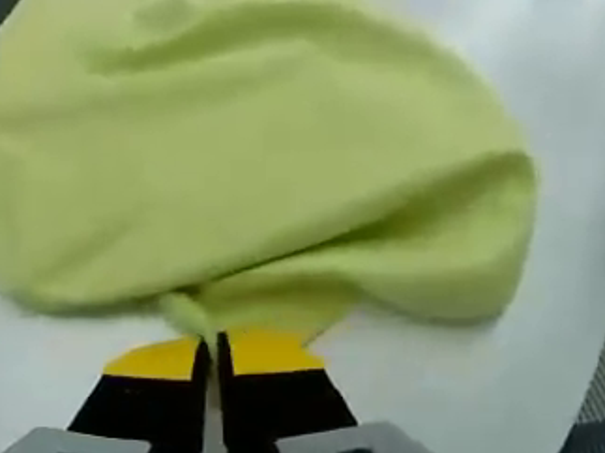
Prompt: So how far is the surface at (351, 306) from the surface at (497, 49)?
1: 0.132 m
2: 0.244 m
3: 0.451 m
Response: 2

Prompt: I wonder if the surface at (107, 17) is further away from the camera than the surface at (351, 306).
1: No
2: Yes
Response: 2

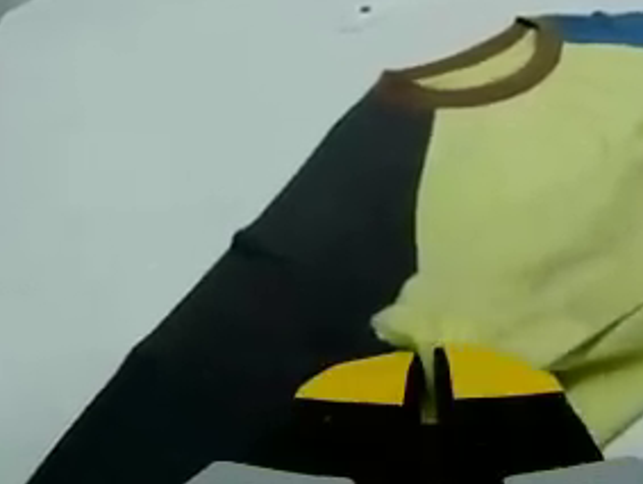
Prompt: So how far is the surface at (544, 155) from the surface at (360, 266)?
1: 0.113 m
2: 0.027 m
3: 0.055 m
Response: 1

Prompt: I wonder if the surface at (353, 123) is further away from the camera than the surface at (544, 155).
1: No
2: Yes
Response: 2

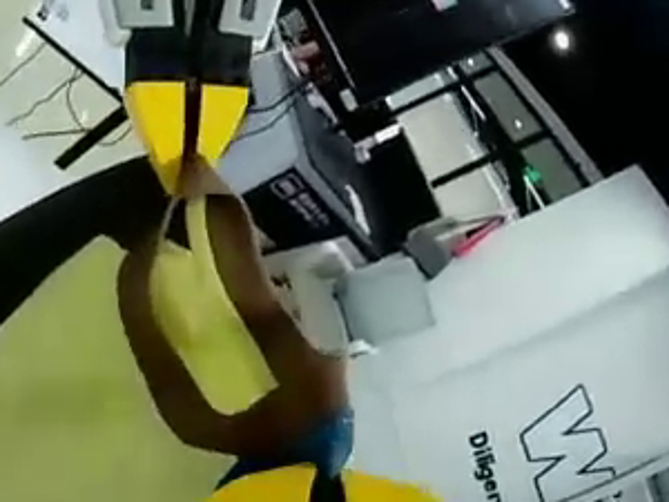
Prompt: So how far is the surface at (420, 230) from the surface at (502, 70)?
1: 1.577 m
2: 0.640 m
3: 1.005 m
4: 2.477 m
Response: 4

Prompt: I wonder if the surface at (262, 313) is further away from the camera than the surface at (451, 27).
1: Yes
2: No
Response: 2

